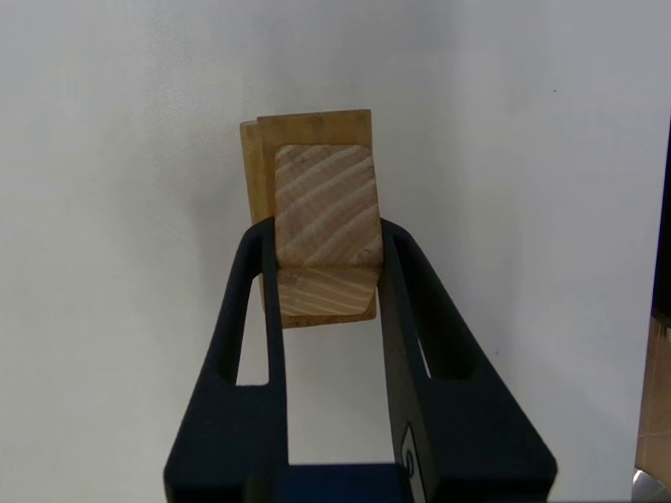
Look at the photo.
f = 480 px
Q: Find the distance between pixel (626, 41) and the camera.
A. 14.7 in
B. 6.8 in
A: B
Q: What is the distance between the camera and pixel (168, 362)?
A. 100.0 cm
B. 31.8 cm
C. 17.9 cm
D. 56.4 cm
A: C
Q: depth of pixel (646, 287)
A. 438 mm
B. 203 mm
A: B
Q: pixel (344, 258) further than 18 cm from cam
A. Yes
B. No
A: B
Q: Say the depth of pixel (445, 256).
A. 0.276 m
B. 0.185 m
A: B
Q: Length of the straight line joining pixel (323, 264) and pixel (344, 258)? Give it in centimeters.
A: 0.5 cm
